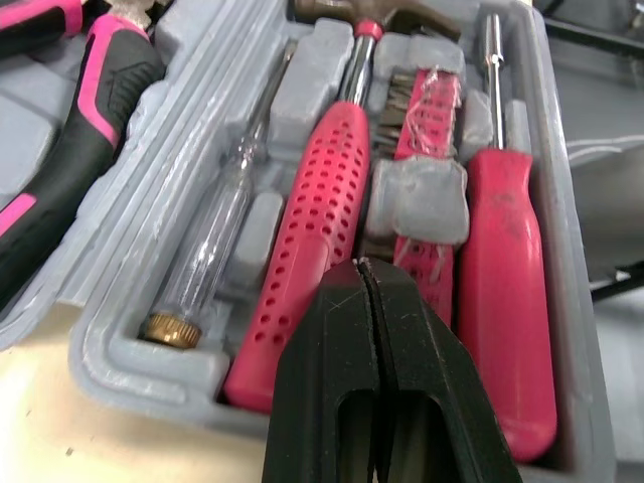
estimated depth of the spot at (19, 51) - 5.3 in.
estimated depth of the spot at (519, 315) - 3.7 in.
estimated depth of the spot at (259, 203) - 4.7 in.
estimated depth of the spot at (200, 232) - 4.4 in.
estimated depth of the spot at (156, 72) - 5.5 in.
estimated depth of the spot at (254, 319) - 3.8 in.
